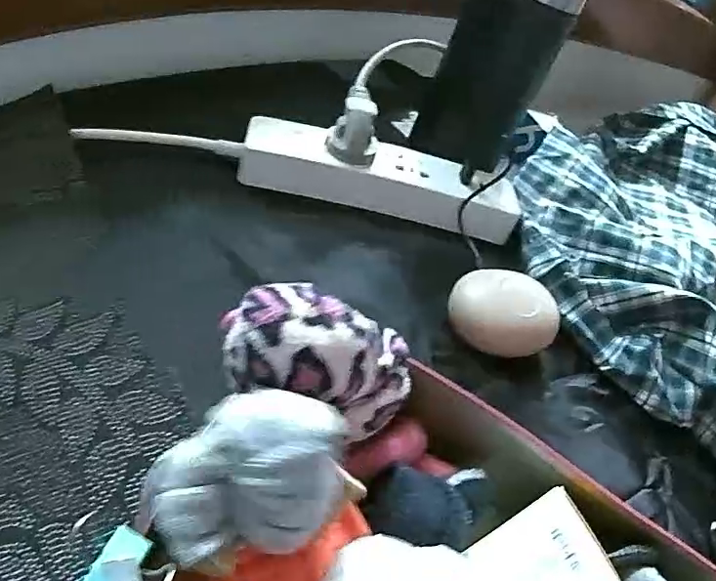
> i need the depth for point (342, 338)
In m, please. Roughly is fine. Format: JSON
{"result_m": 0.17}
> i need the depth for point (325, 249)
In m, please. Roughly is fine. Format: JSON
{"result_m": 0.36}
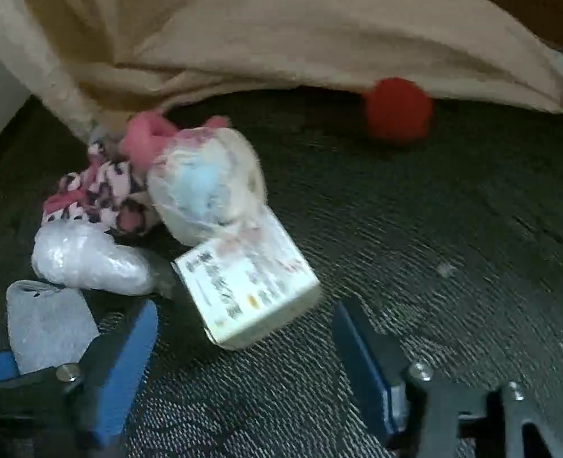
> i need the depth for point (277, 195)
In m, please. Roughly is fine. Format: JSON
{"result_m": 0.21}
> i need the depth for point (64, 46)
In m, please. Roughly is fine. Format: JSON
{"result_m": 0.20}
